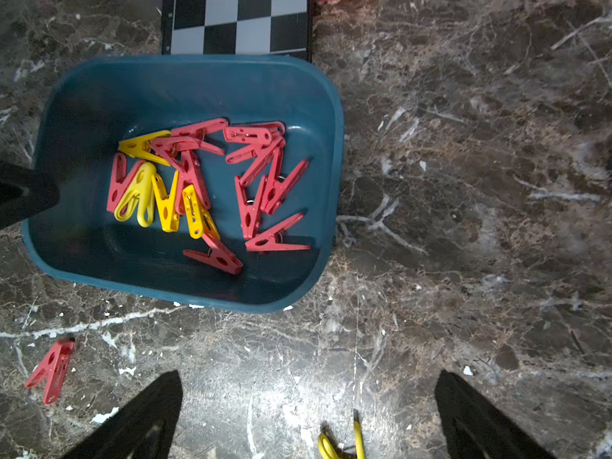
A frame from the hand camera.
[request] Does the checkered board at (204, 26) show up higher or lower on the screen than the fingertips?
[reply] The checkered board at (204, 26) is higher in the shot.
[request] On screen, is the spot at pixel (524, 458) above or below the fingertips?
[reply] In the picture, the spot at pixel (524, 458) is below the fingertips.
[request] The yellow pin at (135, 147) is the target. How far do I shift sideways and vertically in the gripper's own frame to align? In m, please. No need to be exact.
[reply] The sideways and vertical offset from the gripper's axis to the yellow pin at (135, 147) is 0.17 m to the left and 0.05 m up.
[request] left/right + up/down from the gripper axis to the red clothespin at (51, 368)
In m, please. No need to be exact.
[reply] Aligning the claw with the red clothespin at (51, 368) in gripper coordinates takes 0.25 m to the left and 0.13 m down.
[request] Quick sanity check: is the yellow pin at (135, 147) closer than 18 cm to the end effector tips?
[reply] No
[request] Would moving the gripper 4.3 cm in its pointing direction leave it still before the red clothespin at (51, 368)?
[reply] Yes
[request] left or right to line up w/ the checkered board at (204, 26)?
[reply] Confirmed: left.
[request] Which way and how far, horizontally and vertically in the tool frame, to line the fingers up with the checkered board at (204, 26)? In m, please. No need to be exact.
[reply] Shift 0.10 m to the left and 0.14 m up.
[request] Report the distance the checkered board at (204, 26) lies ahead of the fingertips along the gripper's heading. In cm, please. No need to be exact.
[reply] About 23 cm along the axis.
